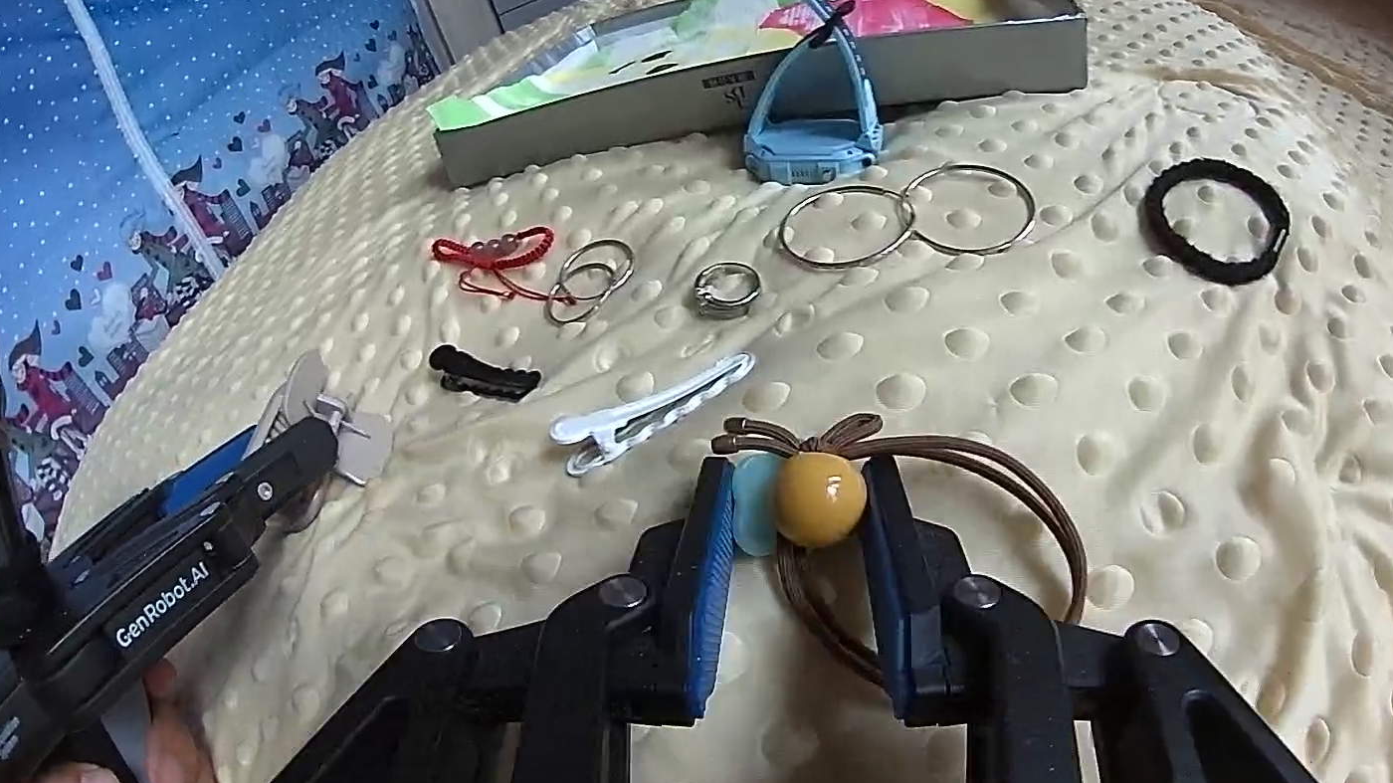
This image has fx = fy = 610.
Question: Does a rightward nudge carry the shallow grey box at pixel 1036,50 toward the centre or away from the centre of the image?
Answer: away from the centre

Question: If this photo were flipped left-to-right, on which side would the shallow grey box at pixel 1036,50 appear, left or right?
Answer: left

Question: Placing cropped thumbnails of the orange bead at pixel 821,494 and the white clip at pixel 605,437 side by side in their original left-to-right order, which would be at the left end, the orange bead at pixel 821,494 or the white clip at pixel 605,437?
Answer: the white clip

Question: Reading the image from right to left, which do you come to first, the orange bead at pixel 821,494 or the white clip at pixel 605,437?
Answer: the orange bead

